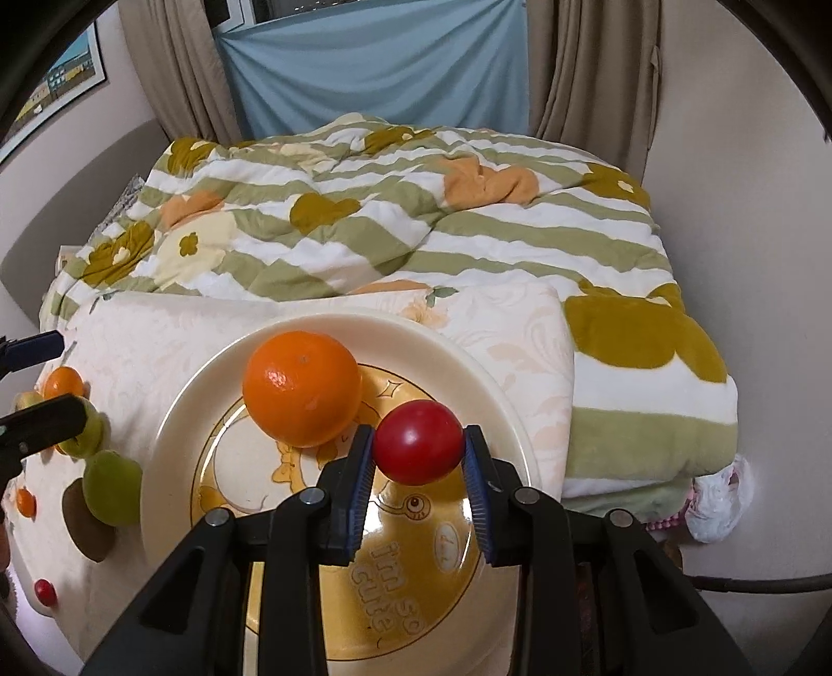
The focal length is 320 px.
Input: Which of the plate or the striped flowered blanket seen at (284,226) is the shorter distance from the camera?
Output: plate
Input: Across, is the small red fruit seen at (417,444) bigger than 15 mm? Answer yes or no.
Output: yes
Input: Calculate the distance from the small red fruit seen at (417,444) to the striped flowered blanket seen at (284,226). In mm, please. A rough figure will do. Leave out the unit.
Output: 629
